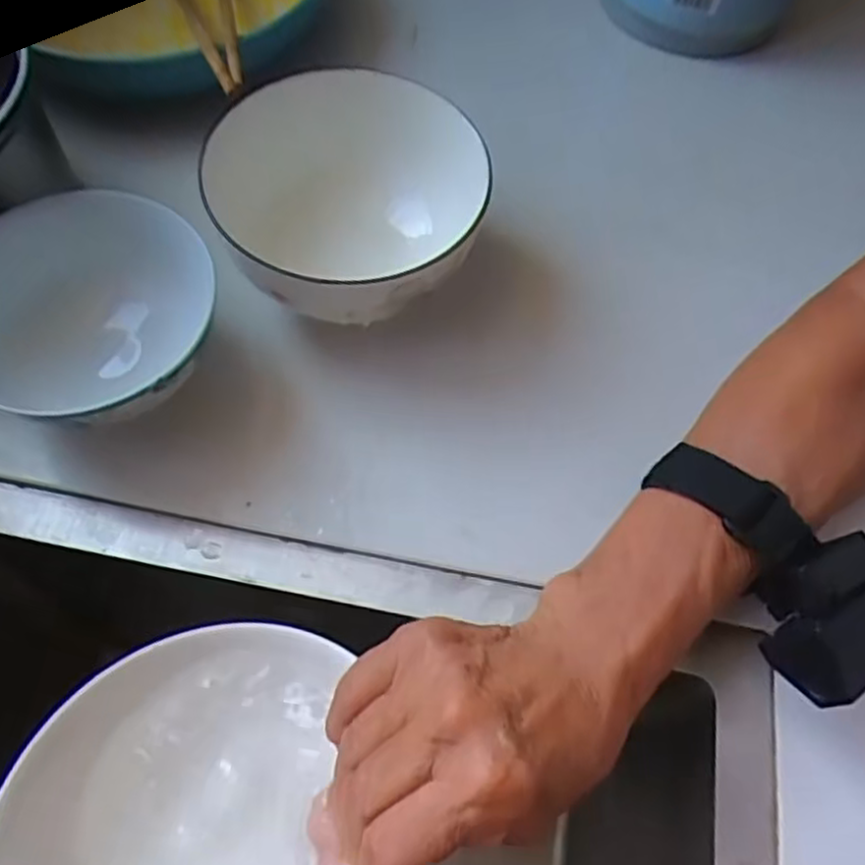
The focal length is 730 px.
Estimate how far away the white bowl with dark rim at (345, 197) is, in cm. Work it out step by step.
Edge pixels: (200, 192), (491, 192)
True size ≈ 14.1 cm
Apparent size = 491 - 200 = 291 px
Depth = focal length × true size / apparent size = 730 × 14.1 / 291 = 35.4 cm
